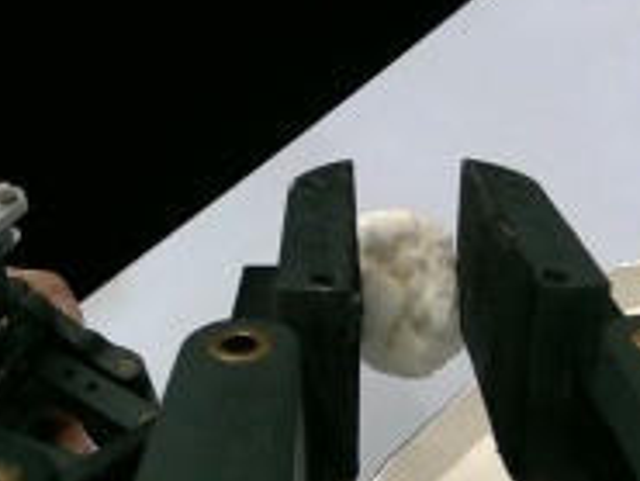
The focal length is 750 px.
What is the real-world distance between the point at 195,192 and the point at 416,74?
2.405 ft

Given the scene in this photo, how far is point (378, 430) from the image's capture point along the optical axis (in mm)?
317

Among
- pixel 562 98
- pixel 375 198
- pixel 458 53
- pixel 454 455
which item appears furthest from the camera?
pixel 458 53

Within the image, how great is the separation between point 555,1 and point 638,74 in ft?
0.47

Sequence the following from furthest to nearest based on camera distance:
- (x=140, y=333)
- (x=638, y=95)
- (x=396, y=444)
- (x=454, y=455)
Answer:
(x=140, y=333), (x=638, y=95), (x=396, y=444), (x=454, y=455)

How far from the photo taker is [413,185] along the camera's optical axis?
0.44m

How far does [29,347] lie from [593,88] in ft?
1.04

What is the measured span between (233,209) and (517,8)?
258 mm

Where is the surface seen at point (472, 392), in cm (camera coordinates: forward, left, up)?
(28.2, -5.7, -5.6)

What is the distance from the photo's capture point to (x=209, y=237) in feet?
1.78

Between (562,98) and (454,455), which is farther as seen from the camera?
(562,98)

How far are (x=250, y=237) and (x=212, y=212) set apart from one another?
0.07 meters

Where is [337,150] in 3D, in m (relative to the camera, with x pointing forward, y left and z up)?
(0.532, -0.013, 0.064)

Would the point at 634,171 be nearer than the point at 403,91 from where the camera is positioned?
Yes

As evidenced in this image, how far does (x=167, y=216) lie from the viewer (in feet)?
4.04

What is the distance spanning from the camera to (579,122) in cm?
39.5

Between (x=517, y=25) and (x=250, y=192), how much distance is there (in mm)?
227

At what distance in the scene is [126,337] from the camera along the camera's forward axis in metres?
0.50

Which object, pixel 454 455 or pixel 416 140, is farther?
pixel 416 140

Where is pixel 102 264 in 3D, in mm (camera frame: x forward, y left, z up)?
(1226, 348, -37)

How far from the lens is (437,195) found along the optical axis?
41.9cm

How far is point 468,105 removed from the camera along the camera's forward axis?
0.47 meters

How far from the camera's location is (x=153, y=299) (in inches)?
20.40
